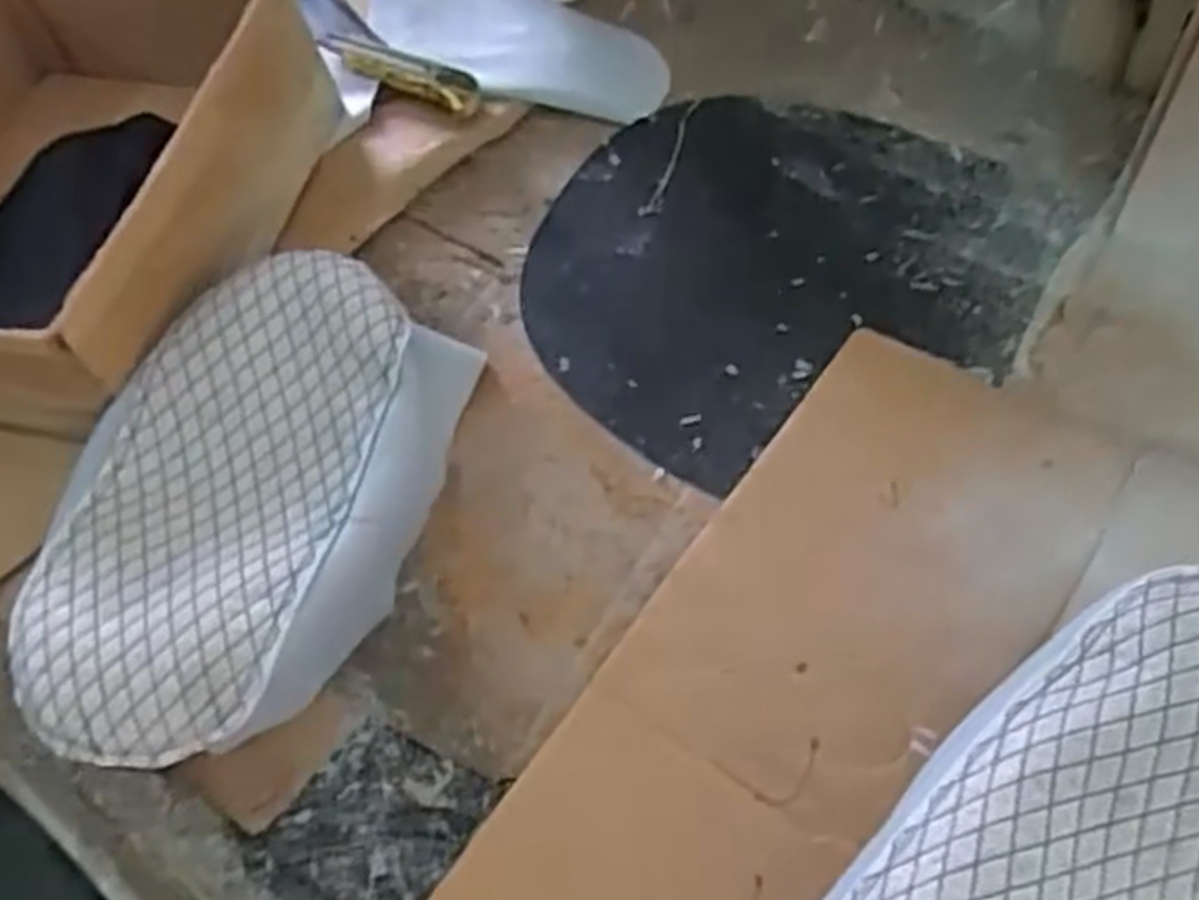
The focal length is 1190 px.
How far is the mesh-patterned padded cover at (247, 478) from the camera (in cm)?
70.0
